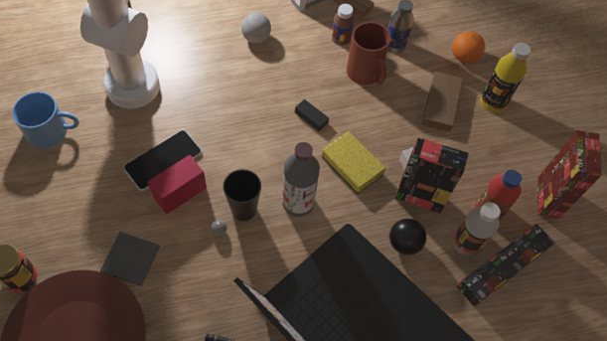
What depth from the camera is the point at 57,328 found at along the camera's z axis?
1043mm

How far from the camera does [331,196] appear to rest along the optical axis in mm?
1206

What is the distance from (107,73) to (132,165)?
225 mm

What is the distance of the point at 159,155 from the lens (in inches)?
48.08

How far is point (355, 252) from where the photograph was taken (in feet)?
3.73

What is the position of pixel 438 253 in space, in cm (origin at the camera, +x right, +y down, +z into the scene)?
(24.9, 15.3, 116.0)

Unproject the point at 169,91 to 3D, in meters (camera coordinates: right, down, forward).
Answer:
(-0.290, -0.170, 1.310)

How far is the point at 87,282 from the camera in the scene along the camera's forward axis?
1076mm

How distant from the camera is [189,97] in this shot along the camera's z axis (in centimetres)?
130.5

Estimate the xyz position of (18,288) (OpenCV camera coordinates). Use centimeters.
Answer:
(-50.7, 21.0, 105.3)

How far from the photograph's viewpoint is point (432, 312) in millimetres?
1090

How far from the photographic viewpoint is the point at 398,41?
53.42 inches

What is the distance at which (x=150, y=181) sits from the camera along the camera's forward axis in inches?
44.29
